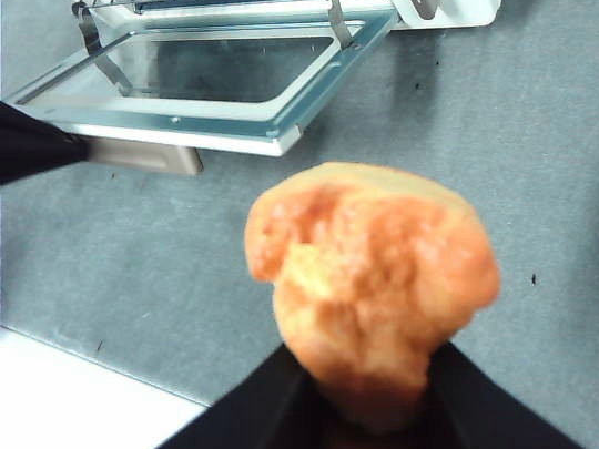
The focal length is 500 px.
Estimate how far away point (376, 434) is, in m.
0.092
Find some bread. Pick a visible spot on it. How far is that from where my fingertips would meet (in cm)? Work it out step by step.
Where the fingertips would meet: at (367, 324), depth ≈ 12.3 cm
Bread: at (372, 273), depth ≈ 8.4 cm
Forward = object depth - fingertip depth = 8.4 - 12.3 = -3.9 cm
Right of the fingertips ≈ 0.0 cm
Down from the fingertips ≈ -1.8 cm
Straight-line distance = √(forward² + right² + down²) = √((-3.9)² + 0.0² + (-1.8)²) = 4.3 cm
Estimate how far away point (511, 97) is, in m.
0.335
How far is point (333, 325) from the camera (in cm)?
8.2
